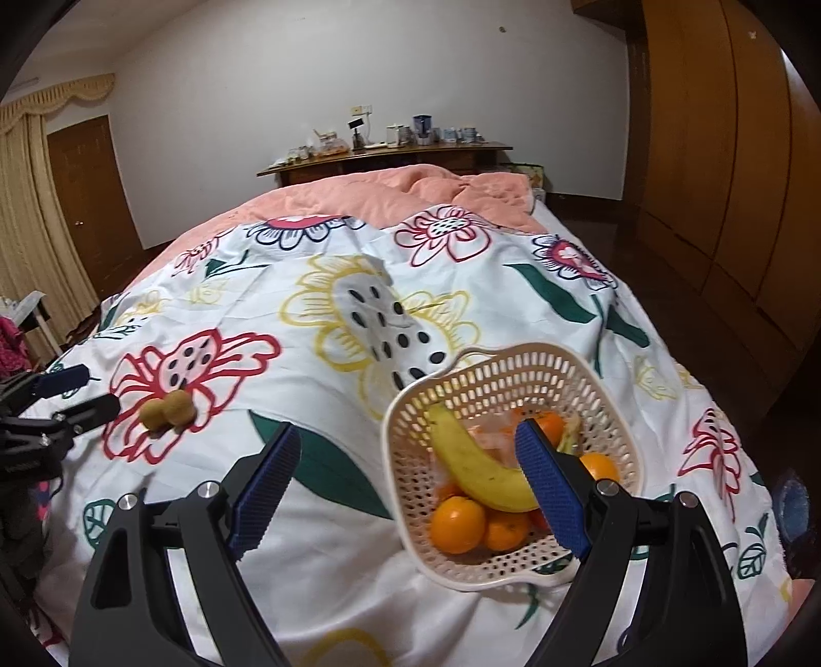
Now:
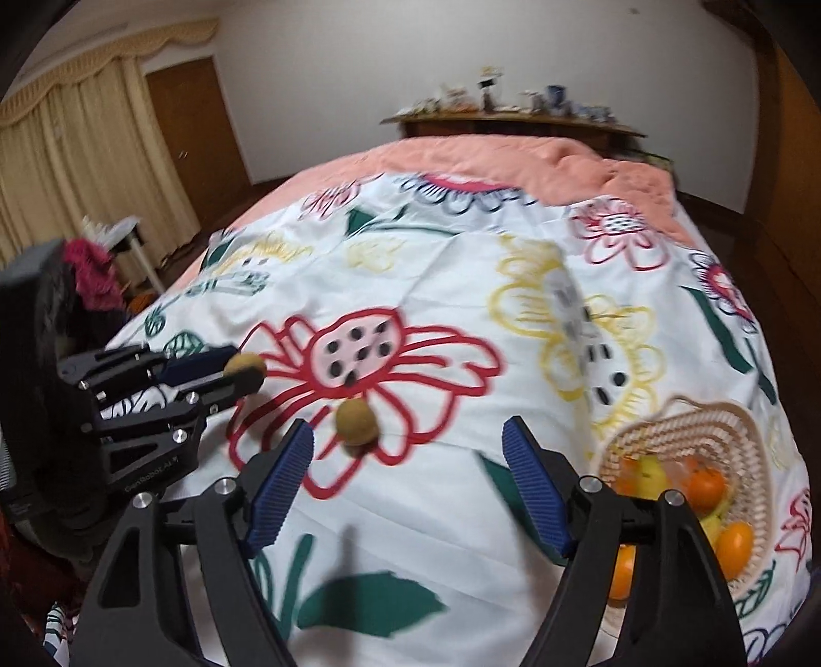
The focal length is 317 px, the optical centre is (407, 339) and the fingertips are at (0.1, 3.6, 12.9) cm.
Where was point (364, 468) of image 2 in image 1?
[182, 438]
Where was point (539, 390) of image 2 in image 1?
[307, 363]
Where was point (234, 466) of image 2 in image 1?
[106, 456]
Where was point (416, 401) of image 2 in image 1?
[218, 387]
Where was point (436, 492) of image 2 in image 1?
[218, 442]
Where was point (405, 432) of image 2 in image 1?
[209, 409]
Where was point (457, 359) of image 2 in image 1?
[248, 353]
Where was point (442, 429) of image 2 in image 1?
[229, 400]
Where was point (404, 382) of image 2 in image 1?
[216, 378]
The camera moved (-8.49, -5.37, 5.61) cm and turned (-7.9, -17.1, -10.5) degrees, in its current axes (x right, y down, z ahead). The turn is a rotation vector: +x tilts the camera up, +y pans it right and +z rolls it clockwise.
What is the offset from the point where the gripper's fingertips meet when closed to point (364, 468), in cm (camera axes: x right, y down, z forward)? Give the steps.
Same point in image 1: (182, 438)
Lens distortion: large, but it mostly cancels out here
With the camera's turn undone = (182, 438) rotated by (7.9, 17.1, 10.5) degrees = (298, 354)
Parallax in y = 354 - 468 = -114 px
Pixels from centre = 354 - 339 = 15 px
Depth = (focal length * move down - pixels from centre * move ahead) / parallax = (317 * (-5.37) - 15 * 5.61) / (-114) = (-1702.29 - 84.15) / (-114) = -1786.44 / (-114) = 15.7 cm
Right of the camera: about -2.3 cm
Down from the camera: about 6.8 cm
Offset = (right, down, depth) - fingertips = (-2.3, 6.8, 15.7) - (0.1, 3.6, 12.9) = (-2.4, 3.2, 2.8) cm
Between the fingers? no
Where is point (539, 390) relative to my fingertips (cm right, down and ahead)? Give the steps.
Same point in image 1: (307, 363)
Lens distortion: too large to triangulate
Depth by eye: about 18.4 cm
Right of the camera: about 8.2 cm
Down from the camera: about 3.2 cm
Offset = (right, down, depth) - fingertips = (8.2, 3.2, 18.4) - (0.1, 3.6, 12.9) = (8.1, -0.4, 5.5) cm
Between the fingers? no
